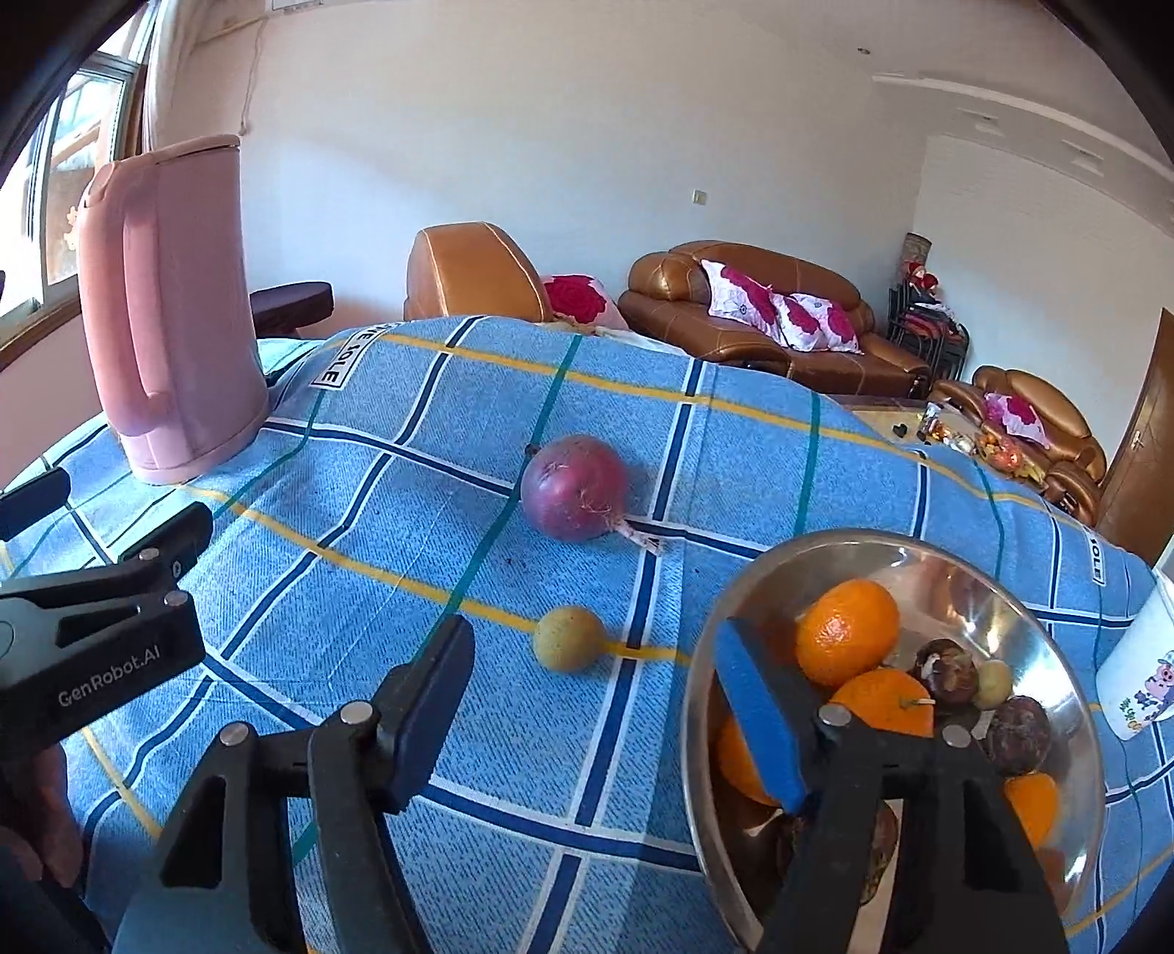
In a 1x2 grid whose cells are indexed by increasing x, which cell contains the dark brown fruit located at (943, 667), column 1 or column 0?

column 1

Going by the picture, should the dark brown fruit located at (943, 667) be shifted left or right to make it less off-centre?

left

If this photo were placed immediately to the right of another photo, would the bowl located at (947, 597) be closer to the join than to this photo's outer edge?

no

